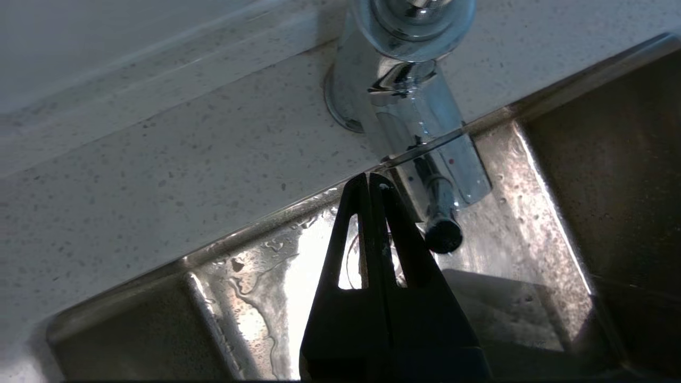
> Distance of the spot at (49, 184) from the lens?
24.7 centimetres.
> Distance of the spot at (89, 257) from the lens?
25.1 centimetres.
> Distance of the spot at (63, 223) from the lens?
24.9 centimetres.
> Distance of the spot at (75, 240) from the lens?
25.0 centimetres.
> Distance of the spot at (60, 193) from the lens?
24.9 centimetres.
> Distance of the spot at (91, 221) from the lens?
25.1 centimetres.
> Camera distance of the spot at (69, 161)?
24.7 centimetres.
